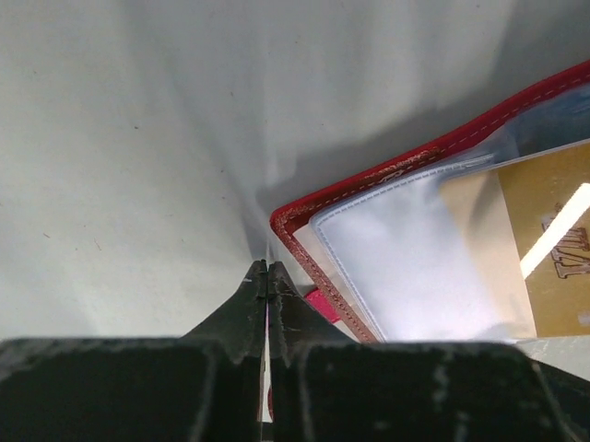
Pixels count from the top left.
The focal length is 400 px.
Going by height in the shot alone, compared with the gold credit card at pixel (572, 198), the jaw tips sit lower.
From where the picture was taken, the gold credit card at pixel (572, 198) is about 0.106 m away.
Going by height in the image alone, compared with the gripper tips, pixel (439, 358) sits lower.
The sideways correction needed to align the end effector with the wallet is 0.033 m to the right.
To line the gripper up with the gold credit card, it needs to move 0.083 m to the right.
